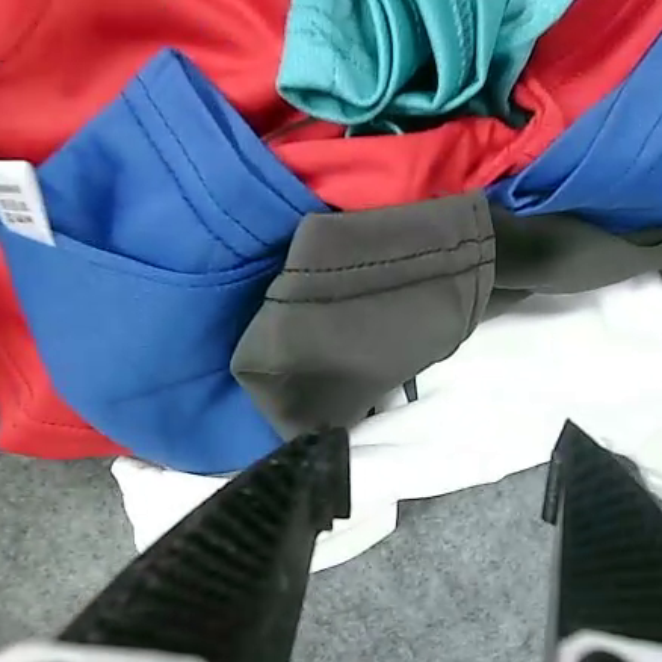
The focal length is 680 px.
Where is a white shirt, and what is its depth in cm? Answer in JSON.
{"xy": [596, 380], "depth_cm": 26.1}
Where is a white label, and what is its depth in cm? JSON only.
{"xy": [12, 197], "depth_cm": 15.2}
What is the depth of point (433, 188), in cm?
17.1
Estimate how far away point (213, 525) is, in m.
0.103
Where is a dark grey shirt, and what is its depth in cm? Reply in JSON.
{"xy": [369, 301], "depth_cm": 15.1}
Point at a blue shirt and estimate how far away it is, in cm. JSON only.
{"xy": [142, 286], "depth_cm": 15.8}
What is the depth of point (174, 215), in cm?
15.9
